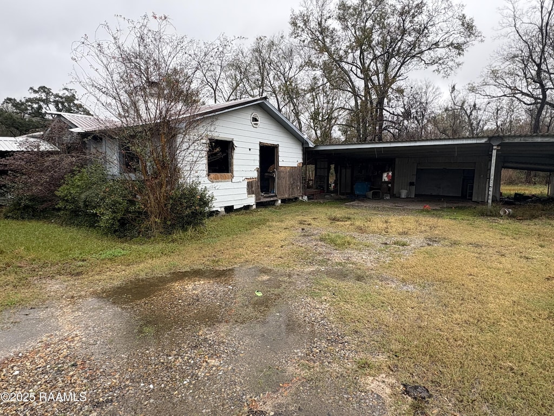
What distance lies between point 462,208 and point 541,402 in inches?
416

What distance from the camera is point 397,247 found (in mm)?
5660

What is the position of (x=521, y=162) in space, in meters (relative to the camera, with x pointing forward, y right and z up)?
(12.86, 10.85, 2.03)

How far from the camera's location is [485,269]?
4273 mm

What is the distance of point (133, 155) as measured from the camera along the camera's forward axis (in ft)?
20.3

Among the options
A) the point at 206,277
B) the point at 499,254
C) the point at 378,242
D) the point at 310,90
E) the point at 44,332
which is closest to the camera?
the point at 44,332

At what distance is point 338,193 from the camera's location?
1672cm

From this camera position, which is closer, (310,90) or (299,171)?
(299,171)

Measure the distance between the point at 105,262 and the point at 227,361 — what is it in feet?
11.0

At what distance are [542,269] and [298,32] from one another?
2146 centimetres

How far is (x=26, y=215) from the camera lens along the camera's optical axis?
7.98 metres

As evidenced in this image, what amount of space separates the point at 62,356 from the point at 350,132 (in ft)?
68.7

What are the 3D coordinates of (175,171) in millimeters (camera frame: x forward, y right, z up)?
(6160, -2170, 765)

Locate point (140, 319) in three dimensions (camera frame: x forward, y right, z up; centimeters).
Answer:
(292, -137, -113)

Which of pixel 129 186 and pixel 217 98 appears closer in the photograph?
pixel 129 186

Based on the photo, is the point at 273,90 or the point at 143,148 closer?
the point at 143,148

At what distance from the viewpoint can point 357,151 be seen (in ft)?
42.9

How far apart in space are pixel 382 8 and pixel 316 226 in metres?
18.5

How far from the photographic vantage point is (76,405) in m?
1.82

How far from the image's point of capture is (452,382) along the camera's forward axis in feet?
6.63

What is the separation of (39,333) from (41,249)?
314cm

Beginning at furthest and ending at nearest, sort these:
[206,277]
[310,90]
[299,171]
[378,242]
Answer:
[310,90], [299,171], [378,242], [206,277]

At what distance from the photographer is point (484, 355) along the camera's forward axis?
229cm
